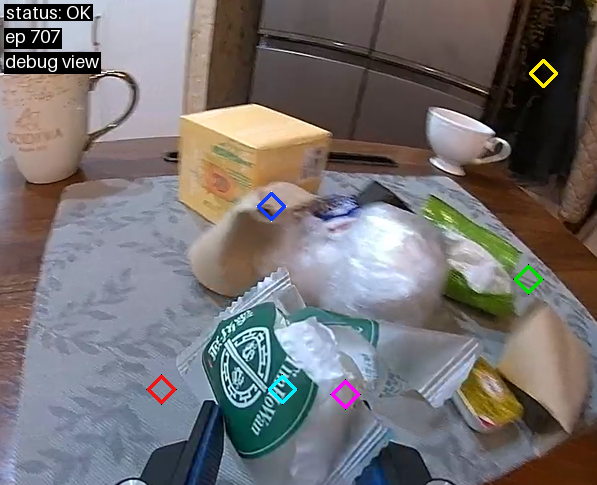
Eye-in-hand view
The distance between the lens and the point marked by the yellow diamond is 1103mm.
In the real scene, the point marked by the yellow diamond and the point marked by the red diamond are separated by 1425mm, point to point.
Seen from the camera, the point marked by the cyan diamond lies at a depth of 98mm.
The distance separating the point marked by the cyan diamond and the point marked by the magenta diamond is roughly 17mm.
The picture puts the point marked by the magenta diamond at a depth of 91mm.
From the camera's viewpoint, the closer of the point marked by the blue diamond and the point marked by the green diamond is the point marked by the blue diamond.
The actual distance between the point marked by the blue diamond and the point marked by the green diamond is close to 247mm.
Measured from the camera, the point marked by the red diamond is 176mm away.
